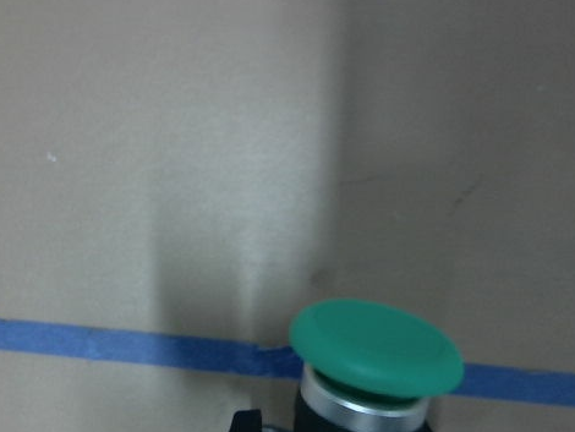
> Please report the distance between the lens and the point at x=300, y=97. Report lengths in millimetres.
150 millimetres
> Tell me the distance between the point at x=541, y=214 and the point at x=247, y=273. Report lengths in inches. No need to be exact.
3 inches
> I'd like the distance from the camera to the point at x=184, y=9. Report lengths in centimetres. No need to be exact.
15 centimetres
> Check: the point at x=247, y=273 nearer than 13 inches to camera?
Yes
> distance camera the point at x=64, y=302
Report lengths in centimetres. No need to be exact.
16 centimetres
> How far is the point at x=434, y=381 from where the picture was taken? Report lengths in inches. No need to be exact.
5 inches
